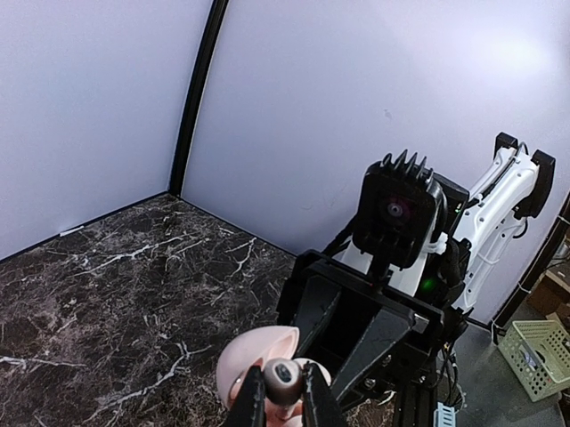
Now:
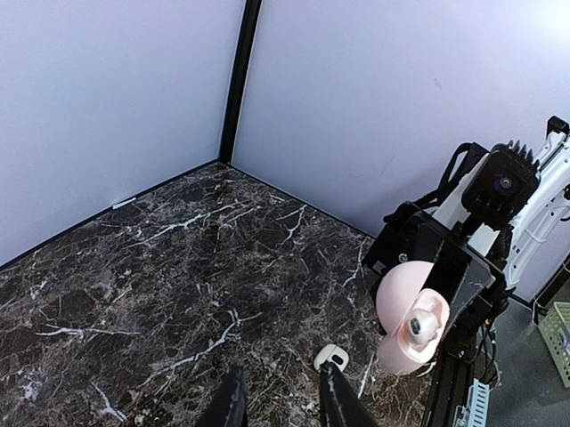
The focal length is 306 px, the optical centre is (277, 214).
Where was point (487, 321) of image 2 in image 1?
[446, 345]
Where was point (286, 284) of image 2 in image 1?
[236, 316]
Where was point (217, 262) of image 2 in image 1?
[165, 294]
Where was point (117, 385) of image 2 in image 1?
[61, 420]
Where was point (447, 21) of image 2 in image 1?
[399, 54]
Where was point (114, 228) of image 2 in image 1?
[60, 255]
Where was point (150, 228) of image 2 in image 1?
[96, 257]
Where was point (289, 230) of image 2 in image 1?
[239, 263]
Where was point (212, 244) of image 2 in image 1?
[159, 275]
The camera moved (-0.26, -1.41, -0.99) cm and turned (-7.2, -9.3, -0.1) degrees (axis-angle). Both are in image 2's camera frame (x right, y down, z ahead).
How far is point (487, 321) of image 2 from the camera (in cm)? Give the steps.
Match in image 1: (446, 345)
Lens distortion: too large to triangulate
Estimated depth: about 52.2 cm
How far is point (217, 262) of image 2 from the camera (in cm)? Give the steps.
Match in image 1: (165, 294)
Lens distortion: too large to triangulate
Estimated depth: about 54.9 cm
